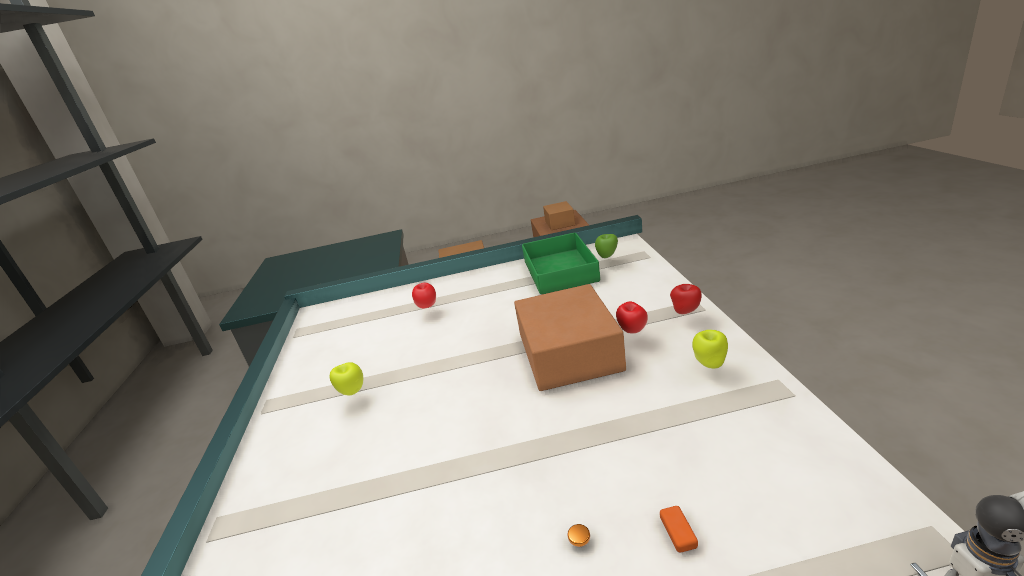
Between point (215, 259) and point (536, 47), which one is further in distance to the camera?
point (215, 259)

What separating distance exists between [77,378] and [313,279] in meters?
1.69

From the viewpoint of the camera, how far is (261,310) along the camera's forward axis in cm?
302.7

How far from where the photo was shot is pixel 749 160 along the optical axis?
5.26 metres

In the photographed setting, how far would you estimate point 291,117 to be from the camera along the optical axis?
4408 millimetres

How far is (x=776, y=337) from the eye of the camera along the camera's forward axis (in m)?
2.96

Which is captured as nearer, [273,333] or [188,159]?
[273,333]

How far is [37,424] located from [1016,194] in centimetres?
653.1

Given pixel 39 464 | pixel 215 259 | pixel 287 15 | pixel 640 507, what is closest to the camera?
pixel 640 507

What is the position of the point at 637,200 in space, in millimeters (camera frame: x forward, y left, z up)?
(5259, -1290, 899)

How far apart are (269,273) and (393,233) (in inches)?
35.47

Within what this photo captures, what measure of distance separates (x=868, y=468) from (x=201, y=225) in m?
5.16

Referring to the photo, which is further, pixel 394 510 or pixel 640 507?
pixel 394 510

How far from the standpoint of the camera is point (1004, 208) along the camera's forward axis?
12.701ft

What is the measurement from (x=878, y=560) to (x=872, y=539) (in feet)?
0.17

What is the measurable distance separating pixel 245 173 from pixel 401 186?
135.6 cm

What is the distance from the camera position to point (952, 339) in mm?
2705

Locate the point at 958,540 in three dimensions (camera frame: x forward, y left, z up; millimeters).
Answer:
(905, -789, -446)

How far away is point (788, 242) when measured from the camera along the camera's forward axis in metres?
3.96

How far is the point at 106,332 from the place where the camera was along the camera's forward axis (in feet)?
12.14

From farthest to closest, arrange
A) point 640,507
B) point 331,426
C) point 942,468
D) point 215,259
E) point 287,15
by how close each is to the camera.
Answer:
point 215,259 > point 287,15 > point 942,468 > point 331,426 > point 640,507

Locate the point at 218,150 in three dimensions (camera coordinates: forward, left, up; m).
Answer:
(4.430, 2.541, 1.190)

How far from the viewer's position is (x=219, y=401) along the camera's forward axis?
3333mm
